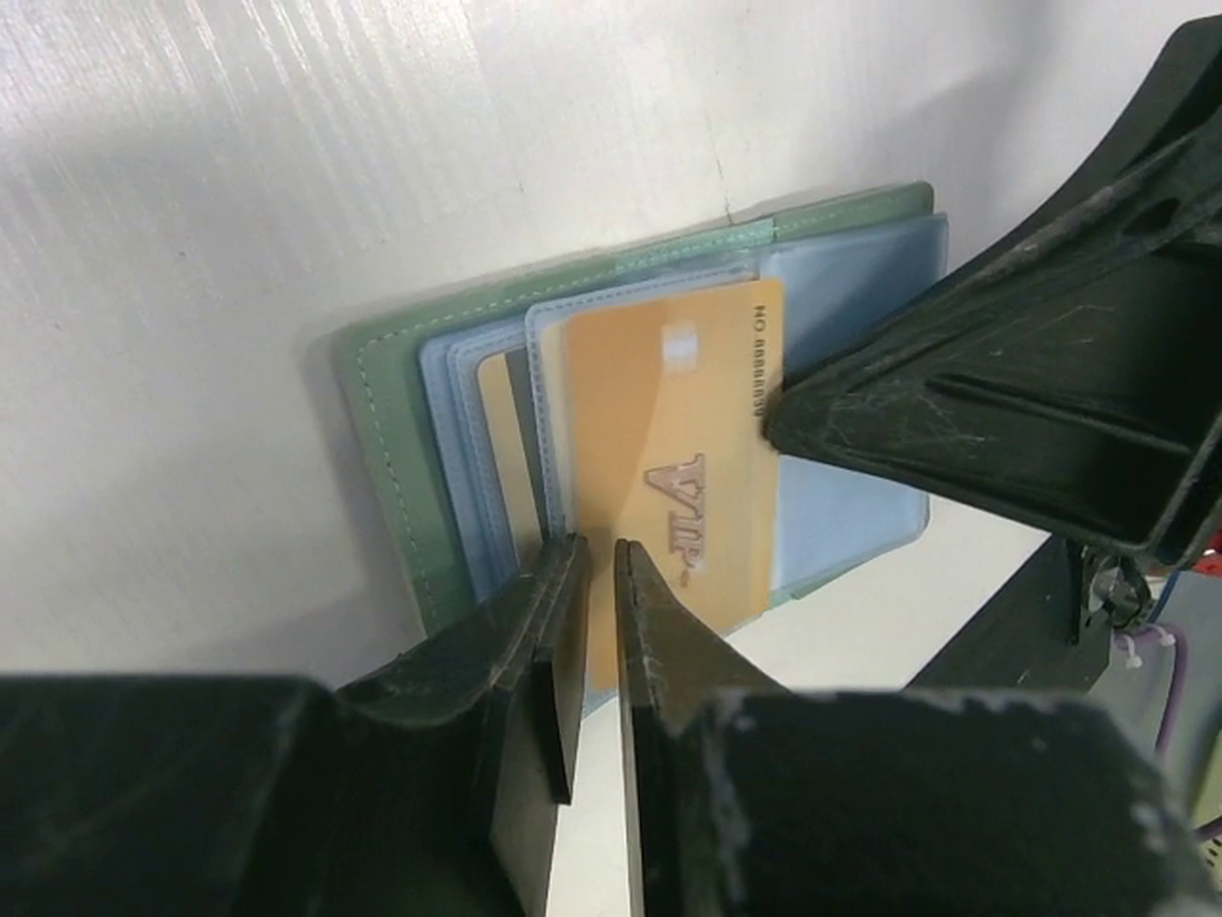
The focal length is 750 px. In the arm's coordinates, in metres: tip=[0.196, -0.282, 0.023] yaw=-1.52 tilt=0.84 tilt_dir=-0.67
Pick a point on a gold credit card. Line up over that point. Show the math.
Gold credit card: pixel (669, 449)
Where the gripper would land: (583, 539)
Offset right in the picture ≈ 0.020 m
Offset up in the picture ≈ 0.016 m
Picture right, in the arm's axes = (cos(yaw), sin(yaw)) = (cos(-1.52), sin(-1.52)) = (0.051, -0.999)
Picture up, in the arm's axes = (-sin(yaw), cos(yaw)) = (0.999, 0.051)
Move = offset right × picture right + offset up × picture up = 0.020 × (0.051, -0.999) + 0.016 × (0.999, 0.051) = (0.017, -0.019) m
Target = tip + move = (0.196, -0.282) + (0.017, -0.019) = (0.213, -0.301) m
Length of the move = √(0.017² + (-0.019)²) = 0.025 m
Already lined up (within 0.02 m)? 0.025 ≥ 0.02, so no
